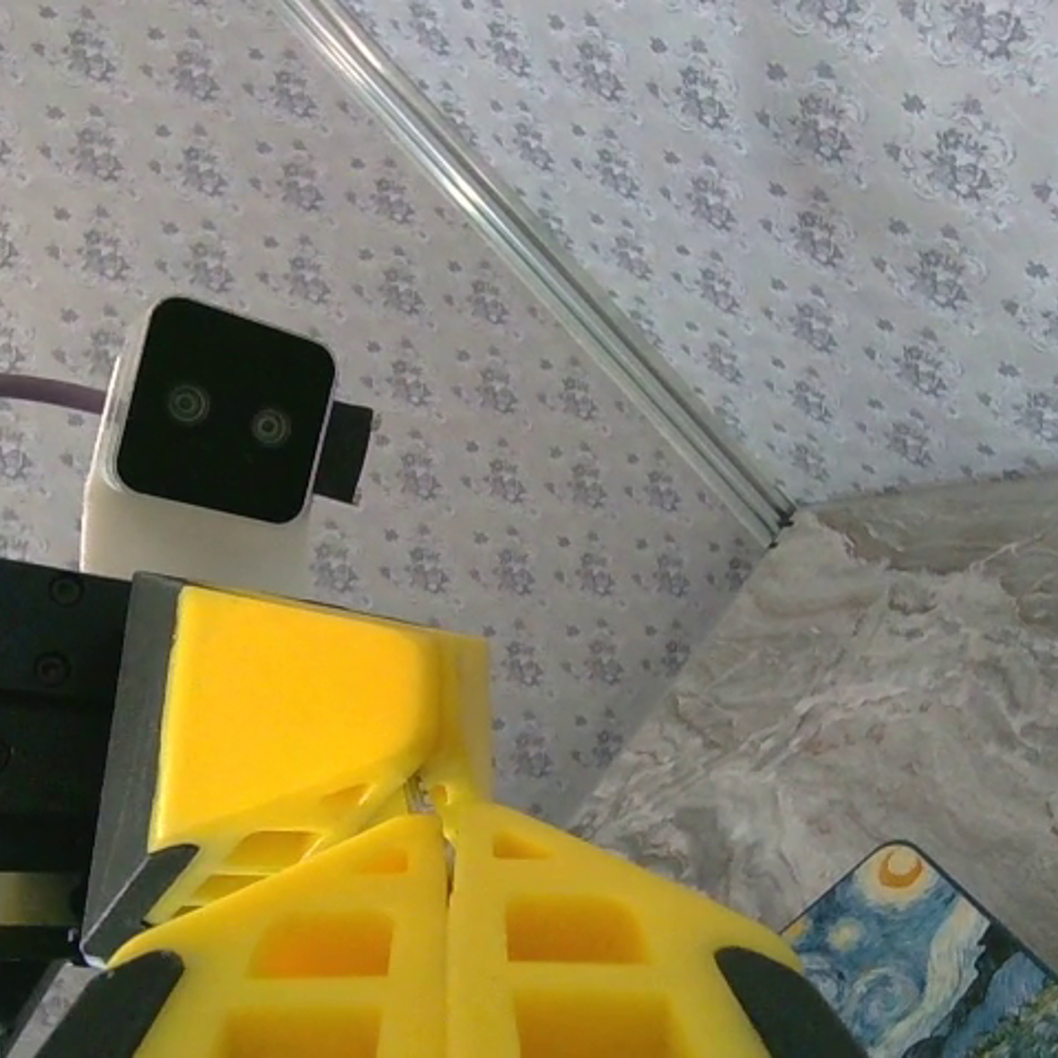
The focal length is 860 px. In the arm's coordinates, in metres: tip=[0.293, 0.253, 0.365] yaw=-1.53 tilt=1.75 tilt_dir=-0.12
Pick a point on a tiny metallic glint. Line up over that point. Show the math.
Tiny metallic glint: pixel (422, 801)
Spot straight below the gripper: (447, 855)
Offset right in the picture ~ 0.004 m
Offset up in the picture ~ -0.003 m
Picture right, in the arm's axes = (cos(yaw), sin(yaw)) = (cos(-1.53), sin(-1.53)) = (0.041, -0.999)
Picture up, in the arm's axes = (-sin(yaw), cos(yaw)) = (0.999, 0.041)
Move = offset right * picture right + offset up * picture up = 0.004 * (0.041, -0.999) + (-0.003) * (0.999, 0.041) = (-0.003, -0.004) m
Goal = tip + move = (0.293, 0.253) + (-0.003, -0.004) = (0.290, 0.249) m
Length of the move = sqrt((-0.003)**2 + (-0.004)**2) = 0.005 m
Lined up already (within 0.02 m)? 0.005 < 0.02, so yes
